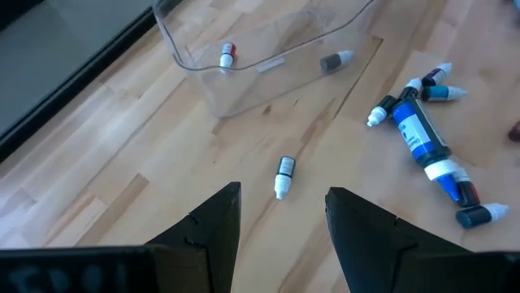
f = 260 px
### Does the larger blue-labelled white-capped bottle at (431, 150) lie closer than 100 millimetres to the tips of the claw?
No.

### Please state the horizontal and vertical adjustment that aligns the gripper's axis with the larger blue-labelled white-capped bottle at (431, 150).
Right: 170 millimetres; down: 42 millimetres.

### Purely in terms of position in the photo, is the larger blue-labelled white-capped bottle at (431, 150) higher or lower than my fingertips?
Higher.

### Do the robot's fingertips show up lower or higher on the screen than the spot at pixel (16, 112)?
Lower.

